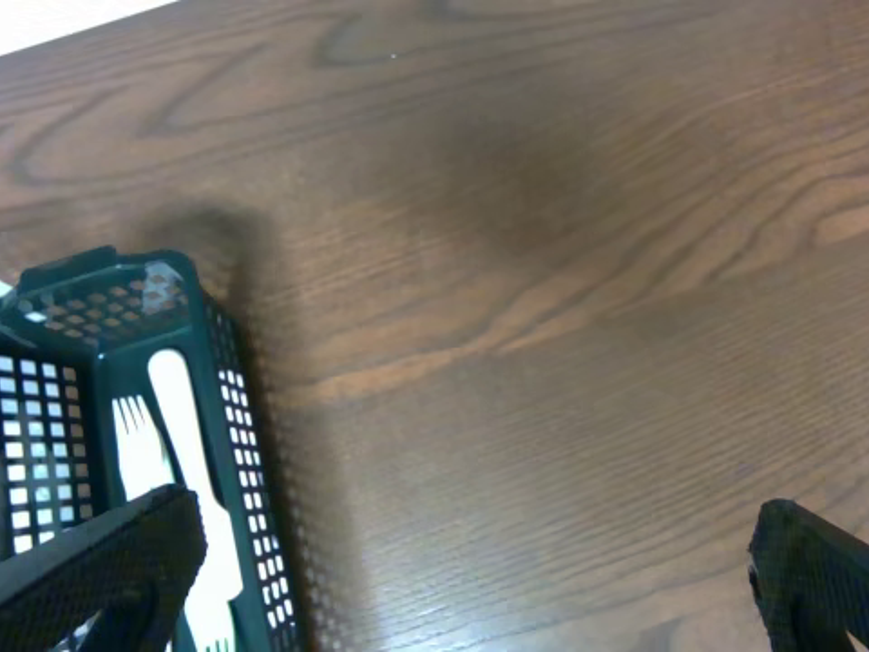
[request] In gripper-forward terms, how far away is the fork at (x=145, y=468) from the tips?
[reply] 22 centimetres
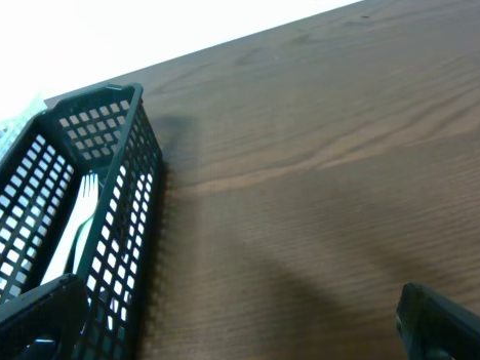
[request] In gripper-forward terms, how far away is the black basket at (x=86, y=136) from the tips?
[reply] 28 centimetres
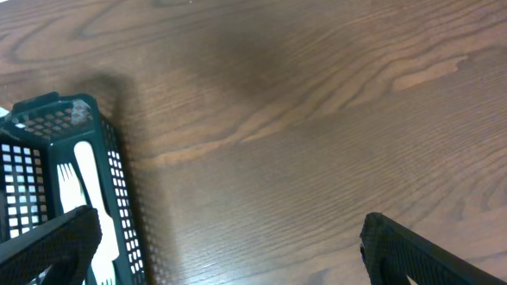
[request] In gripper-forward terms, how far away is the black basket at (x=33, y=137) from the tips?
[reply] 25 centimetres
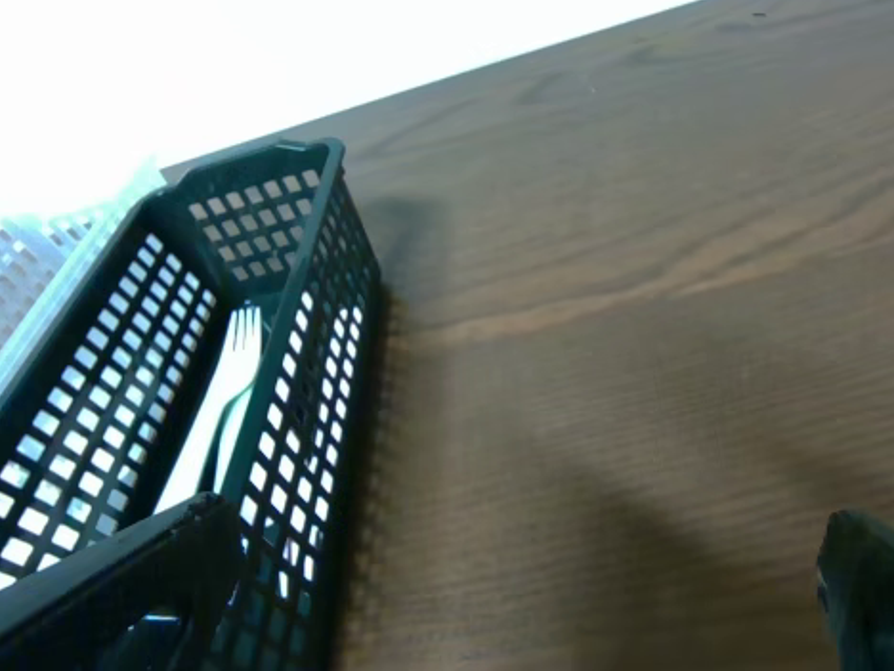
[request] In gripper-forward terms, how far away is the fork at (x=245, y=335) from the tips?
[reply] 24 centimetres
